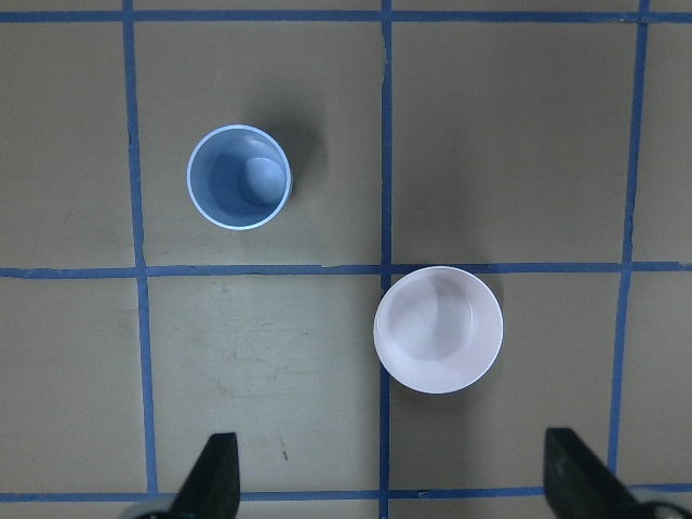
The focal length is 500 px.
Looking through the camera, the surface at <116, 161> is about 47.9 cm away.
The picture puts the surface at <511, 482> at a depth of 52.6 cm.
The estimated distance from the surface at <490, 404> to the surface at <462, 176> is 23.4 cm.
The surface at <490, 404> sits 51.5 cm from the camera.
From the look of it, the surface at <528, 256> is 49.7 cm from the camera.
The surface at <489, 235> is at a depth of 49.4 cm.
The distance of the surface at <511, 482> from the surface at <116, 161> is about 51.4 cm.
